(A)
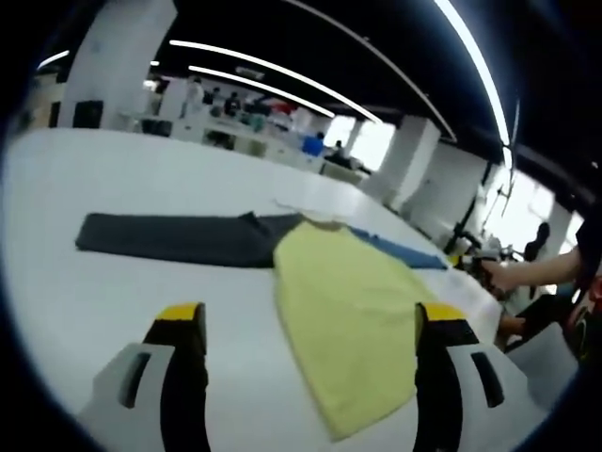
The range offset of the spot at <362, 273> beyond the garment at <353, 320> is 0.114m.
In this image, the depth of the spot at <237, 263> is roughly 0.251m.
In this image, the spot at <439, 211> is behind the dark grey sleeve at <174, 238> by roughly 3.742m.
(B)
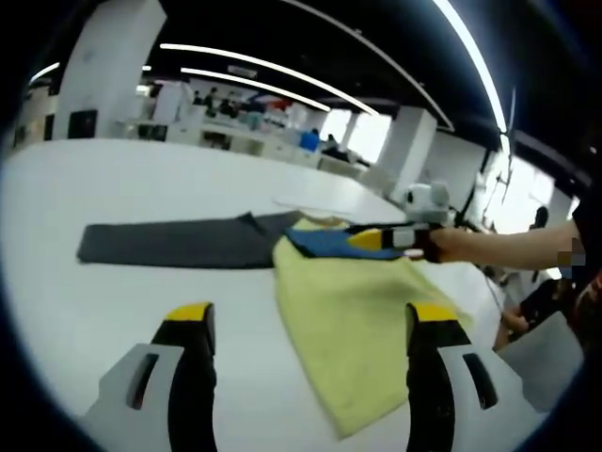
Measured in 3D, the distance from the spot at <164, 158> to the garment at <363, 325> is 0.739m.
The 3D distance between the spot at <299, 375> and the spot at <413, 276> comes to 0.331m.
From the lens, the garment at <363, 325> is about 0.221m away.
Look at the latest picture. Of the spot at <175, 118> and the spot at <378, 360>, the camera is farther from the spot at <175, 118>.
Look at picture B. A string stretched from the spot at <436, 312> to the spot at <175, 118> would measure 2.412m.
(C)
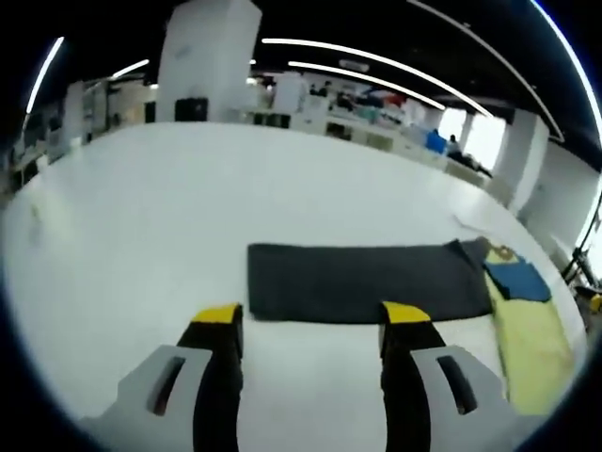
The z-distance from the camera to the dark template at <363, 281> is 0.192m.
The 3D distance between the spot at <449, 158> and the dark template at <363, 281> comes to 2.749m.
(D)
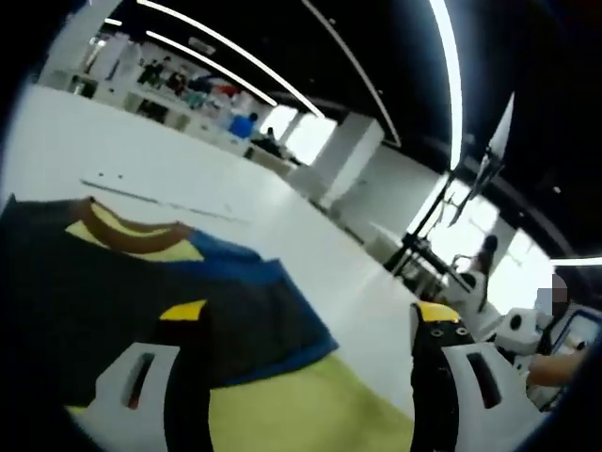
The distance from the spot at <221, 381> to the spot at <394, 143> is 5.290m.
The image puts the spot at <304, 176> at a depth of 2.456m.
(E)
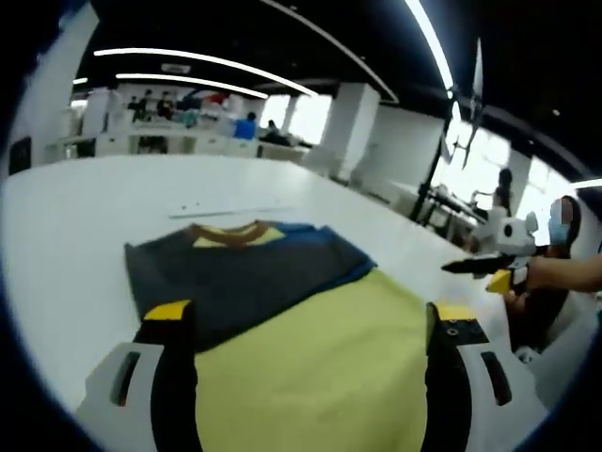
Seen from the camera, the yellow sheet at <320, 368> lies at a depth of 0.131m.
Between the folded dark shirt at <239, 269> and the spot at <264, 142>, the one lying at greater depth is the spot at <264, 142>.
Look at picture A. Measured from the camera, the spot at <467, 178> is 3.483m away.
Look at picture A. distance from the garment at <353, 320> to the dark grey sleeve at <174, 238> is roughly 0.267m
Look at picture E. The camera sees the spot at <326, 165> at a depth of 2.550m.
